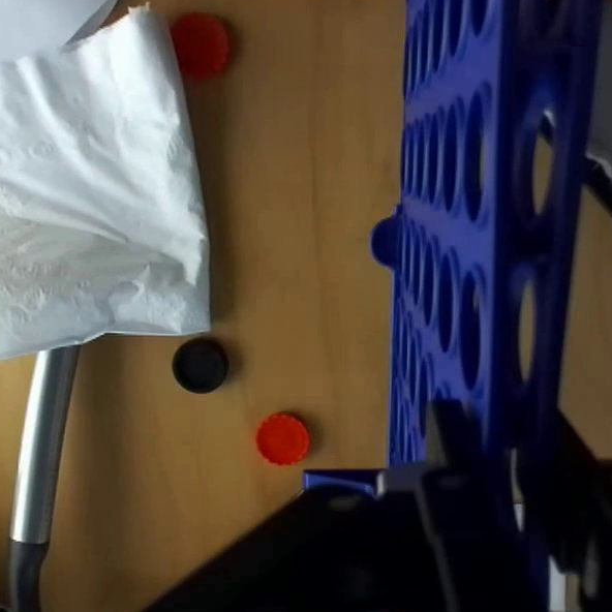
The span of the black disc at pixel (x=201, y=366) from edge to edge is 33 millimeters.
By my estimate, the black disc at pixel (x=201, y=366) is 419 millimeters from the camera.
Measured from the camera, the table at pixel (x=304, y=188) is 401 millimeters away.
The blue gameboard and the white napkin differ in depth, and the closer of them is the blue gameboard.
The spatula appears at a camera distance of 413 millimeters.
